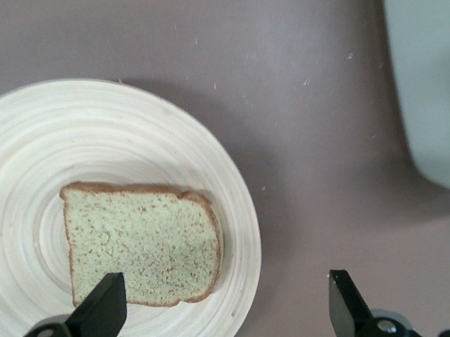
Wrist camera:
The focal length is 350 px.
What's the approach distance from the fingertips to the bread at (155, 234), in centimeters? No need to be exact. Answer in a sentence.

The forward distance from the fingertips along the approach axis to the bread at (155, 234) is 14 cm.

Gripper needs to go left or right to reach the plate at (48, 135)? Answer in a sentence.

The plate at (48, 135) lies to the gripper's left.

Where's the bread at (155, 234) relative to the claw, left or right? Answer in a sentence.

Horizontally, the bread at (155, 234) is offset from the gripper to the left.

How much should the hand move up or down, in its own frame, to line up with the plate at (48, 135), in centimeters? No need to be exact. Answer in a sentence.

The TCP, moving up or down in gripper coordinates to center on the plate at (48, 135), needs to go 6 cm up.

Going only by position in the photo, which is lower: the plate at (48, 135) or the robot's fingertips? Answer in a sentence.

In the photo, the robot's fingertips appear lower than the plate at (48, 135).

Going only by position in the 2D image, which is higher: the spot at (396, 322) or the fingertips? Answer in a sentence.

The fingertips are higher in the 2D image.

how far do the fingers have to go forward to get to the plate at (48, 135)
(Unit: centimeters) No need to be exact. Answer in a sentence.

The axial distance from the jaws to the plate at (48, 135) is 14 cm.

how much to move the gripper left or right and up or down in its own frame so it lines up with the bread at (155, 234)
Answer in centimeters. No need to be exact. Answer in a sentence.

To center the bread at (155, 234) on the tool axis, the gripper moves 7 cm to the left and 3 cm down.

